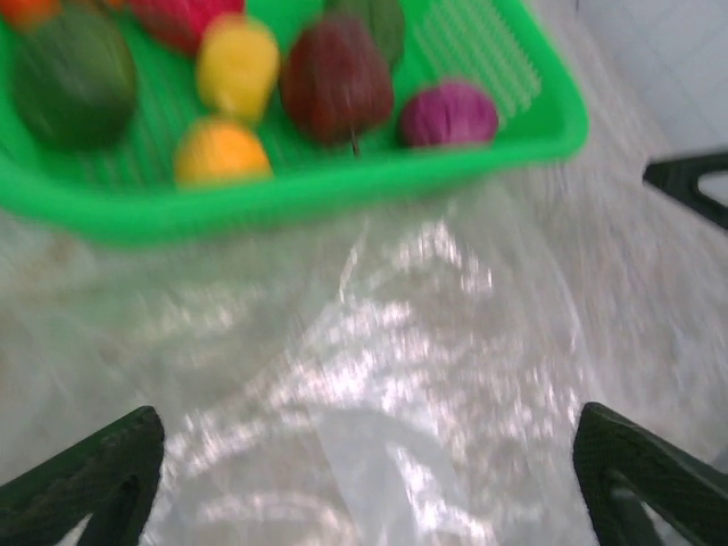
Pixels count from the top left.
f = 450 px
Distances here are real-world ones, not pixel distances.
Question: need distance the spot at pixel <555, 149> to the spot at pixel <104, 115>
No need to be exact. Answer in a sentence.
Answer: The segment joining the spot at pixel <555, 149> and the spot at pixel <104, 115> has a length of 27 cm.

Question: Tell me how far into the scene the spot at pixel <104, 115> sits, measured from the camera. No need to be exact. Answer in a sentence.
Answer: Along the camera's viewing axis, the spot at pixel <104, 115> is 23 cm out.

Question: Determine whether the spot at pixel <613, 81> is positioned farther from the camera than the spot at pixel <555, 149>. True or false?
Answer: True

Question: What distance separates the spot at pixel <530, 447> from the camera? No need to be exact. Answer in a sentence.
Answer: The camera is separated from the spot at pixel <530, 447> by 30 cm.

Question: The spot at pixel <387, 502> — depth? No need to be exact. Answer in a sentence.
Answer: From where the picture was taken, the spot at pixel <387, 502> is about 25 cm away.

Question: Tell me how far into the scene the spot at pixel <721, 274> sits, measured from the camera. No need to be exact. Answer in a sentence.
Answer: From where the picture was taken, the spot at pixel <721, 274> is about 51 cm away.

Question: Does the spot at pixel <584, 460> sit beyond the 20 cm mark from the camera? True or false?
Answer: False

